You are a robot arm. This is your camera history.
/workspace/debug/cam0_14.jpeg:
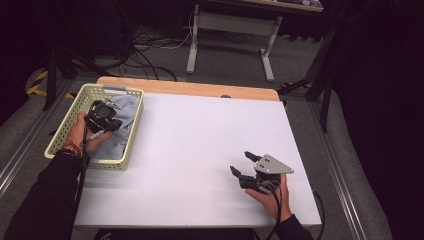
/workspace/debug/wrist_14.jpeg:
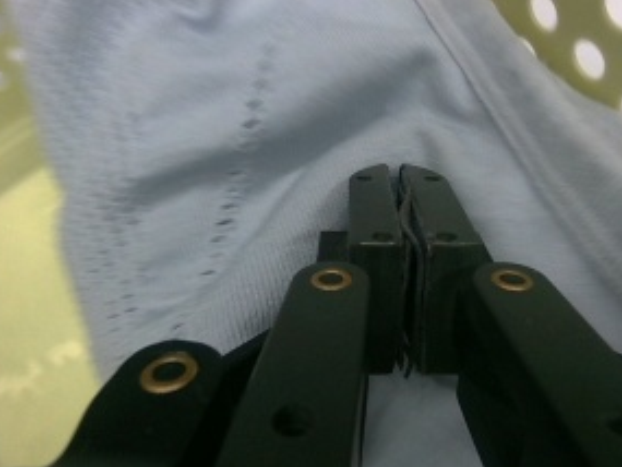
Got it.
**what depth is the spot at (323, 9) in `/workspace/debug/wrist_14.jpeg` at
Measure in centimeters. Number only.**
14.9

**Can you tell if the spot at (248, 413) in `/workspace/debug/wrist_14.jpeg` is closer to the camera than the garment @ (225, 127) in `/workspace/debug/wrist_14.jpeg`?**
yes

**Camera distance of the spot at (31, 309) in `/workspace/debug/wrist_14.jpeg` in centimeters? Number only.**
17.0

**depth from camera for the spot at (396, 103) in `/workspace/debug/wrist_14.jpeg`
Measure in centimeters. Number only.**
14.1

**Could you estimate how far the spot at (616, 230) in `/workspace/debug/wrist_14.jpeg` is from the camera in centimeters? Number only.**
9.9

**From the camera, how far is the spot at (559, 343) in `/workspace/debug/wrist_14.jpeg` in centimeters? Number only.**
6.0

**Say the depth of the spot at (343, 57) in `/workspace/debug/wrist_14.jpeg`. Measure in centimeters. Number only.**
13.8

